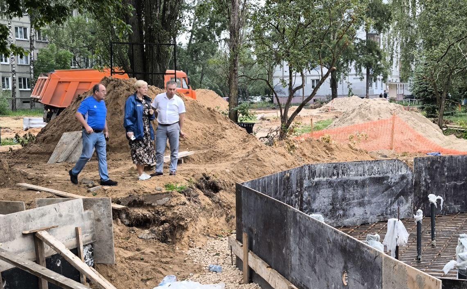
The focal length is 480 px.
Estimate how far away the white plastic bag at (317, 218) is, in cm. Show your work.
Endpoints: (309, 215), (324, 222)
Actual size: about 19.2 cm
Size in pixels = sqrt((324 - 309)^2 + (222 - 215)^2) = 17 px
Depth = focal length * actual size / size in pixels = 480 * 19.2 / 17 = 542.1 cm
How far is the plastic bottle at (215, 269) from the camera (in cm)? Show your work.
Endpoints: (208, 267), (222, 269)
Actual size: about 18.2 cm
Size in pixels = sqrt((222 - 208)^2 + (269 - 267)^2) = 14 px
Depth = focal length * actual size / size in pixels = 480 * 18.2 / 14 = 624.0 cm
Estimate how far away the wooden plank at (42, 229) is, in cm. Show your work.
Endpoints: (21, 233), (58, 226)
Actual size: about 38.4 cm
Size in pixels = sqrt((58 - 21)^2 + (233 - 226)^2) = 38 px
Depth = focal length * actual size / size in pixels = 480 * 38.4 / 38 = 485.1 cm
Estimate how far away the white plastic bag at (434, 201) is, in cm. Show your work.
Endpoints: (428, 194), (442, 204)
Actual size: about 24.5 cm
Size in pixels = sqrt((442 - 428)^2 + (204 - 194)^2) = 17 px
Depth = focal length * actual size / size in pixels = 480 * 24.5 / 17 = 691.8 cm
